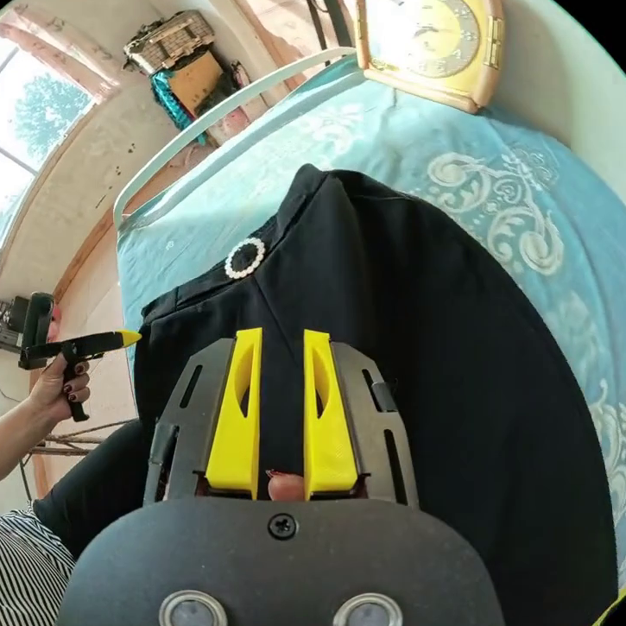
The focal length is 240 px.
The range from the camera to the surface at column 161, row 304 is 40.5 cm.
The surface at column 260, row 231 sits 40.5 cm from the camera.
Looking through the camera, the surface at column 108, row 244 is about 224.5 cm away.
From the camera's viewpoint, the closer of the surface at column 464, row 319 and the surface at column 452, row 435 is the surface at column 452, row 435.
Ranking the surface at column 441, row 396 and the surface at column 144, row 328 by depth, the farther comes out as the surface at column 144, row 328.
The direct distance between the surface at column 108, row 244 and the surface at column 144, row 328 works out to 300.0 cm.
